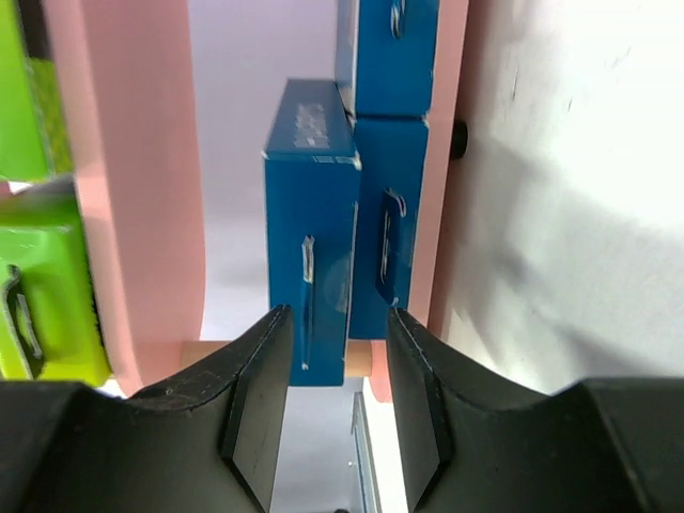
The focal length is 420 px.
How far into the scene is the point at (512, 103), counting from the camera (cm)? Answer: The point at (512, 103) sits about 16.9 cm away.
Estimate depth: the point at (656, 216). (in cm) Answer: 9.8 cm, roughly.
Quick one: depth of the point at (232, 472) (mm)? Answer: Around 74 mm.
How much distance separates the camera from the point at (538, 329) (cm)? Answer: The depth is 14.8 cm.
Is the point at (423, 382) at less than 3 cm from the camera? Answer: No
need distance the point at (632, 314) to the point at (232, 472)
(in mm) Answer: They're about 100 mm apart.
